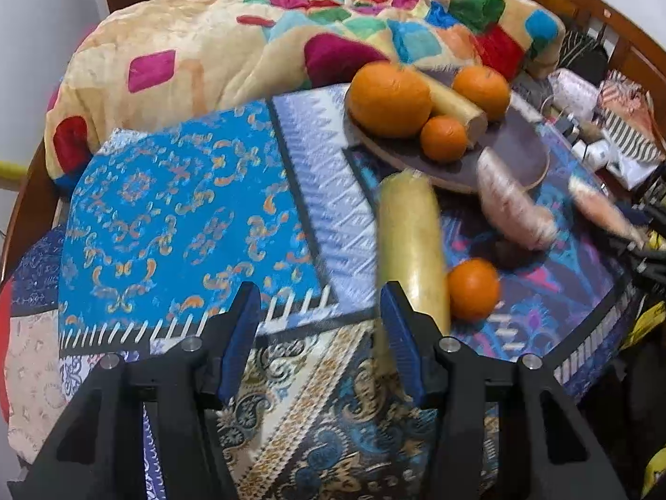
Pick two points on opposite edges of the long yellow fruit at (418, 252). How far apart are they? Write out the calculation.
Actual size ≈ 3.4 cm
Endpoints: (377, 256), (442, 250)
Size in pixels = √((442 − 377)² + (256 − 250)²) = 65 px
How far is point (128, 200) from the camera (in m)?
0.198
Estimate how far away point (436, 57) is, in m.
0.484
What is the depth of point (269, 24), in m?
0.491
